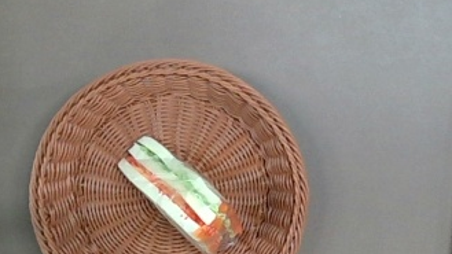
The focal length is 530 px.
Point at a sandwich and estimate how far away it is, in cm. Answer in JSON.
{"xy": [180, 197], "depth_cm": 51.3}
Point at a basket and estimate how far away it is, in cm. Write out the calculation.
Pixel: (89, 253)
Edges: (29, 196), (307, 196)
Apparent size = 307 - 29 = 278 px
True size ≈ 29.3 cm
Distance = focal length * true size / apparent size = 530 * 29.3 / 278 = 55.9 cm
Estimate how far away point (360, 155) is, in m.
0.62
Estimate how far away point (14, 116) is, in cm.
60.6
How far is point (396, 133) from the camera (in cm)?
61.9
